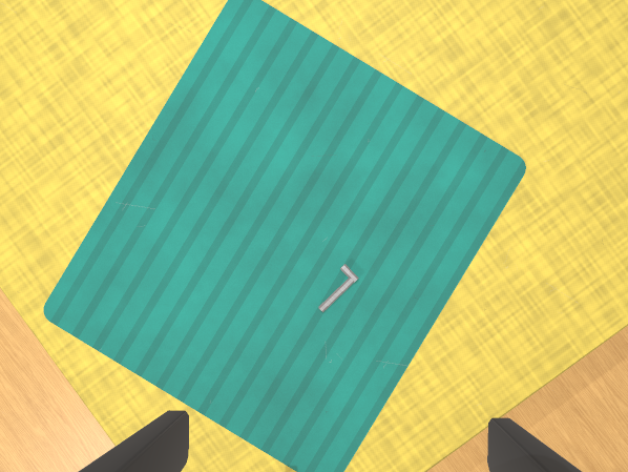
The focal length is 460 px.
how far is pixel (x=369, y=74) off the gripper centerline, left or right?
A) right: 2.1 centimeters B) left: 2.1 centimeters
A
Work out how the tool tip must move in its own frame to touch pixel (x=519, y=142).
A) right: 13.2 centimeters / up: 13.8 centimeters / forward: 19.3 centimeters B) left: 13.2 centimeters / down: 13.8 centimeters / forward: 19.3 centimeters C) left: 13.2 centimeters / up: 13.8 centimeters / forward: 19.3 centimeters D) right: 13.2 centimeters / down: 13.8 centimeters / forward: 19.3 centimeters
A
Measure how far pixel (x=369, y=74) sits above or below the gripper's centerline in the wrist view.
A) up: 18.8 centimeters B) down: 18.8 centimeters
A
Robot, how far are your fingertips from the hex key?
A) 18.8 centimeters B) 11.9 centimeters C) 46.5 centimeters D) 29.6 centimeters
A
